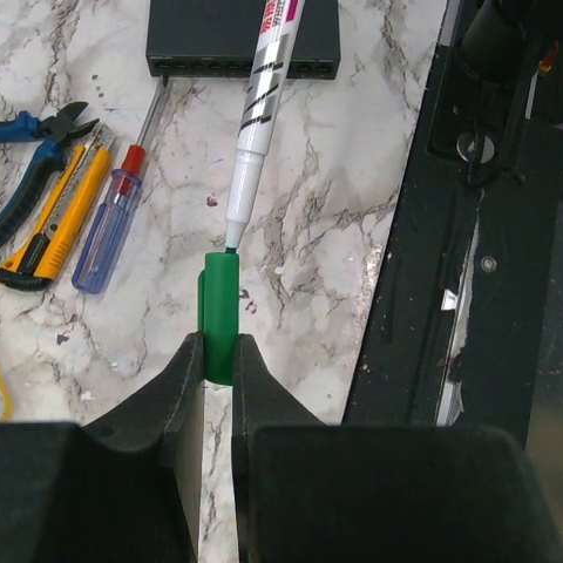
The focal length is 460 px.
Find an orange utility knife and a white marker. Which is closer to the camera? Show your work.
Orange utility knife: at (34, 266), depth ≈ 33.0 cm
White marker: at (269, 43), depth ≈ 12.6 cm
Compare the depths: 12.6 < 33.0
Answer: white marker
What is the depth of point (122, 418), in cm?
8.2
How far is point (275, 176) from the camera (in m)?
0.37
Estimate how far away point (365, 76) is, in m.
0.39
